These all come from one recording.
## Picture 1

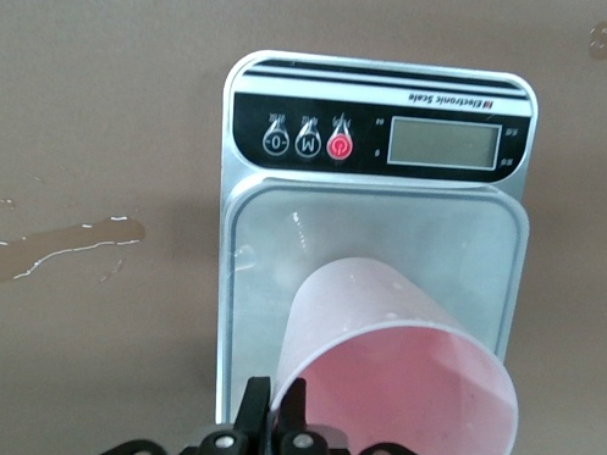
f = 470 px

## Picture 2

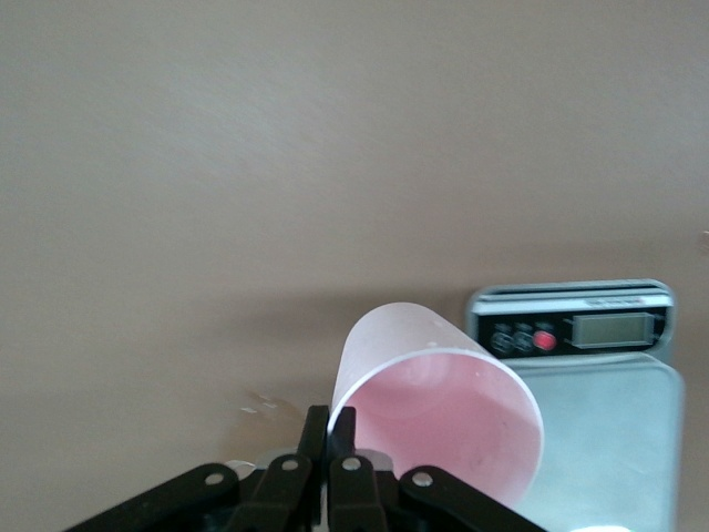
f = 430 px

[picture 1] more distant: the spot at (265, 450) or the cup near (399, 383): cup near (399, 383)
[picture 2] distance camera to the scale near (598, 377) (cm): 28.4
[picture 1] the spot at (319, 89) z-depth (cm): 21.0
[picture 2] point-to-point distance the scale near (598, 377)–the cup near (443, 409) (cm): 13.8
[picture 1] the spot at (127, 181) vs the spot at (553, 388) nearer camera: spot at (127, 181)
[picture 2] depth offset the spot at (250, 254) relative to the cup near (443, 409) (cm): 6.9
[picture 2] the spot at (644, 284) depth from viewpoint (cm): 29.1
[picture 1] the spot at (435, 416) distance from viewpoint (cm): 18.3
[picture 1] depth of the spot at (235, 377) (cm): 23.2
